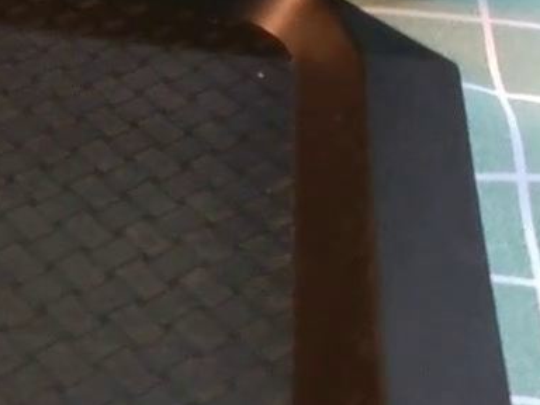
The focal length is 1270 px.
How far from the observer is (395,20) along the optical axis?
406mm

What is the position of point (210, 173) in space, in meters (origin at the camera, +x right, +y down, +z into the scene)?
(-0.016, -0.008, 0.333)

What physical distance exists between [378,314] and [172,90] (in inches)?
4.80

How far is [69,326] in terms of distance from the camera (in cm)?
28.5

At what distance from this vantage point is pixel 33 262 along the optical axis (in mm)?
299

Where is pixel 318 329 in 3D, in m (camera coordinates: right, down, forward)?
(0.011, 0.029, 0.289)

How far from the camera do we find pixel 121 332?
286 millimetres

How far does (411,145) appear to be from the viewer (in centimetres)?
30.5

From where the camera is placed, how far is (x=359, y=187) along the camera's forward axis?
0.30 meters

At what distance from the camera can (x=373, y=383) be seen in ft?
0.82

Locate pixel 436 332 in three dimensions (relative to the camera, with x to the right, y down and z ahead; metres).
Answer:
(0.033, 0.026, 0.258)

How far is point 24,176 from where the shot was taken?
1.055ft

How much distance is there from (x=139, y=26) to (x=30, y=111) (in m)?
0.05

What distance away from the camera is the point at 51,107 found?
344 mm
